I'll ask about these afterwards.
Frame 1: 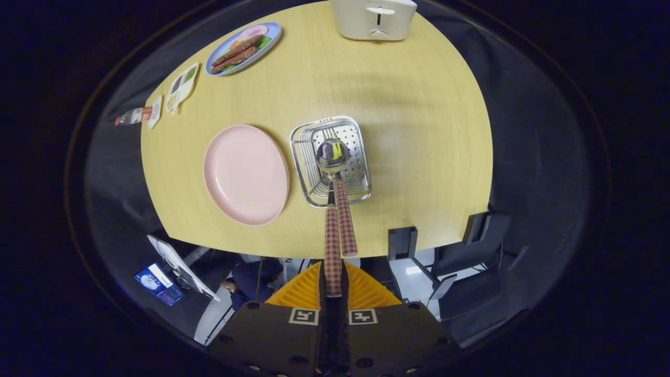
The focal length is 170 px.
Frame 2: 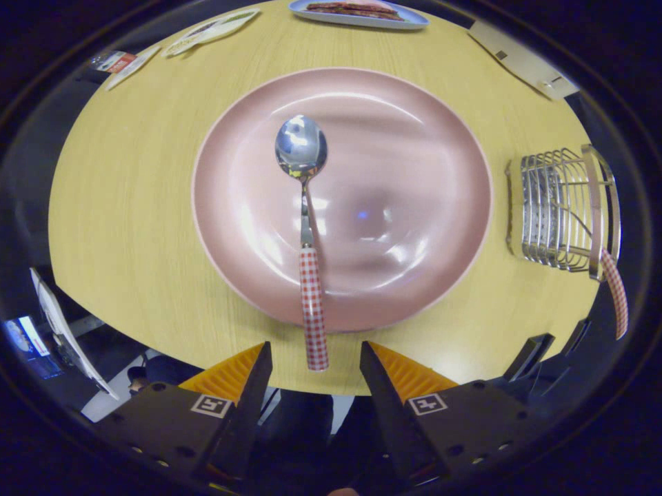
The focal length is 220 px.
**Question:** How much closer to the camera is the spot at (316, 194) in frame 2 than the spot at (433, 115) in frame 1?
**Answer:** 7.5 cm.

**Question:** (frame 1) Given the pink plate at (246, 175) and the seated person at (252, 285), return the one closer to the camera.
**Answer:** The pink plate.

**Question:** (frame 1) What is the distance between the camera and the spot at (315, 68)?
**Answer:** ~21.1 cm.

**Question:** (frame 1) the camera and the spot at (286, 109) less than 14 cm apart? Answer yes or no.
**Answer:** No.

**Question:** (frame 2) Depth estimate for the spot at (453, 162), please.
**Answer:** ~13.3 cm.

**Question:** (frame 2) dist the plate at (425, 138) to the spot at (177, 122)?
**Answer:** ~21.8 cm.

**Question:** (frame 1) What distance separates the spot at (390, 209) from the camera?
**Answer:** ~27.9 cm.

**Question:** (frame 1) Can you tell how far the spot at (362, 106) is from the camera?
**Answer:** ~22.9 cm.

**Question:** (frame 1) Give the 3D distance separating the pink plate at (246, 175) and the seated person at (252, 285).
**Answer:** ~99.7 cm.

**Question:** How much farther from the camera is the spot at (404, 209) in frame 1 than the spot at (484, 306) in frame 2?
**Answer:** 12.1 cm.

